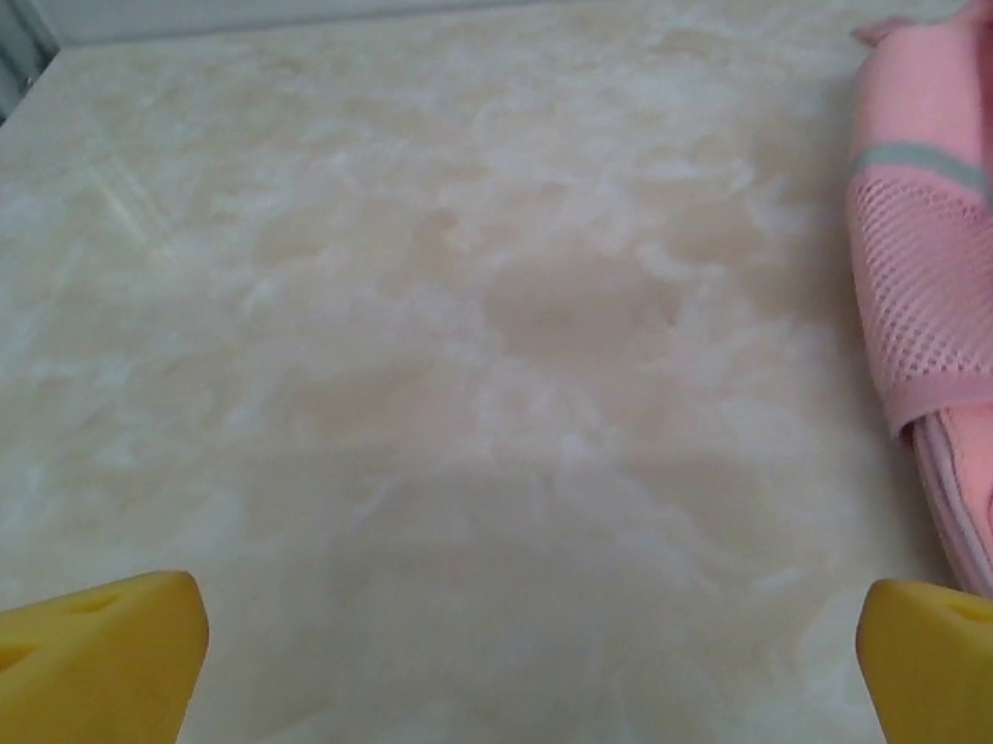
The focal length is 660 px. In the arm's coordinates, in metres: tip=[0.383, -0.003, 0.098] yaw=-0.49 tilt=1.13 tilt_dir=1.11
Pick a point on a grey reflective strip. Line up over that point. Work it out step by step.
Grey reflective strip: pixel (926, 157)
Spot straight below the gripper: (546, 726)
Offset right in the picture ≈ 0.126 m
Offset up in the picture ≈ 0.152 m
Picture right, in the arm's axes = (cos(yaw), sin(yaw)) = (cos(-0.49), sin(-0.49)) = (0.882, -0.471)
Picture up, in the arm's axes = (-sin(yaw), cos(yaw)) = (0.471, 0.882)
Move = offset right × picture right + offset up × picture up = 0.126 × (0.882, -0.471) + 0.152 × (0.471, 0.882) = (0.183, 0.075) m
Target = tip + move = (0.383, -0.003) + (0.183, 0.075) = (0.566, 0.072) m
Distance to move = √(0.183² + 0.075²) = 0.198 m
Lined up before the move (within 0.02 m)? 0.198 ≥ 0.02, so no
